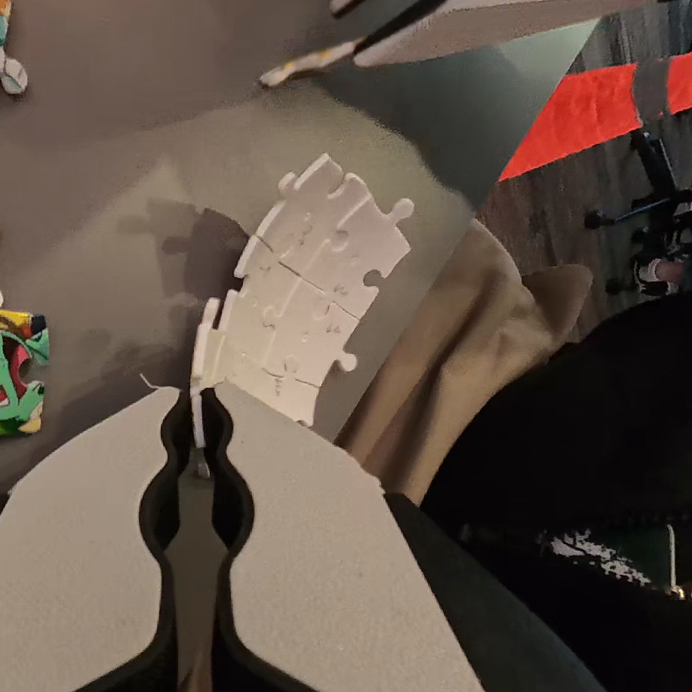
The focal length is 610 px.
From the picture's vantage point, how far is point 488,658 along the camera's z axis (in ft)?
0.23

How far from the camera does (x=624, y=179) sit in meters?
3.01

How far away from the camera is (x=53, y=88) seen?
12.5 cm

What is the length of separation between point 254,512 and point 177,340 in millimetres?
75

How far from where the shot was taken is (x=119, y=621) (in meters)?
0.07

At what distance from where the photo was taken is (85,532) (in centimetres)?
7.7

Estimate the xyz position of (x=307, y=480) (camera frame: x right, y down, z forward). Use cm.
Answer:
(-0.7, 2.2, 9.6)

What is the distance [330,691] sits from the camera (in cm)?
6.2

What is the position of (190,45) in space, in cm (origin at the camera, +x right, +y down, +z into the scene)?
(-4.0, -7.2, 15.6)

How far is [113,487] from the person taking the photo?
0.09 m

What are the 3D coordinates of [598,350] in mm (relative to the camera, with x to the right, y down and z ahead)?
(107, 6, 314)

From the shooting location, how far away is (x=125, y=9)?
141 millimetres

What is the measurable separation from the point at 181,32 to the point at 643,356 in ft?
0.74

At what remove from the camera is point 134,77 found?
0.468ft
